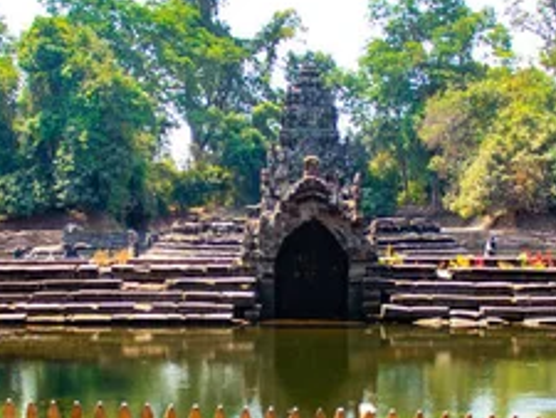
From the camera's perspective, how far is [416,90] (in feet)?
216

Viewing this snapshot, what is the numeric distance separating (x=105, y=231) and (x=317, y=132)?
62.1 ft

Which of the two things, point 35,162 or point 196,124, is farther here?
point 196,124

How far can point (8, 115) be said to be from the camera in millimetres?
55735

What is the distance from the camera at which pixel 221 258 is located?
93.9 ft

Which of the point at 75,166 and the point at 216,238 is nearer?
the point at 216,238

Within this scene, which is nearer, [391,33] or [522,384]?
[522,384]

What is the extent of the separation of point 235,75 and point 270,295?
49128mm

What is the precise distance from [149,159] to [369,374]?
42379mm

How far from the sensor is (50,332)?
2166 centimetres

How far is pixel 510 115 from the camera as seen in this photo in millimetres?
52913

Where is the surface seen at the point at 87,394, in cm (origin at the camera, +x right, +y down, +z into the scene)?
(-296, 288, 1438)

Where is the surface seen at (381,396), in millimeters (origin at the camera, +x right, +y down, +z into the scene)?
(1605, 2900, 14256)

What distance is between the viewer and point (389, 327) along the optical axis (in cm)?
2248

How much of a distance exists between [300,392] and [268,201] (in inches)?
531

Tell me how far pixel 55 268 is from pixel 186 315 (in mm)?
4241

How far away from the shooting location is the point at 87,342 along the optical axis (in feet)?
66.3

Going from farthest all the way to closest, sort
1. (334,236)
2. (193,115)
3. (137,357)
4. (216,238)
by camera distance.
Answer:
(193,115) → (216,238) → (334,236) → (137,357)

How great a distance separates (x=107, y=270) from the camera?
81.1 feet

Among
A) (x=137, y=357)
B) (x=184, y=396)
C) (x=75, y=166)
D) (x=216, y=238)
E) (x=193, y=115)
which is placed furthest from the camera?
(x=193, y=115)

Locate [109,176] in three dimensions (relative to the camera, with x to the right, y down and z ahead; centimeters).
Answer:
(-900, -165, 5097)

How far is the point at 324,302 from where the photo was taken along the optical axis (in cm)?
2434

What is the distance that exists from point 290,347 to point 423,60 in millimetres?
49095
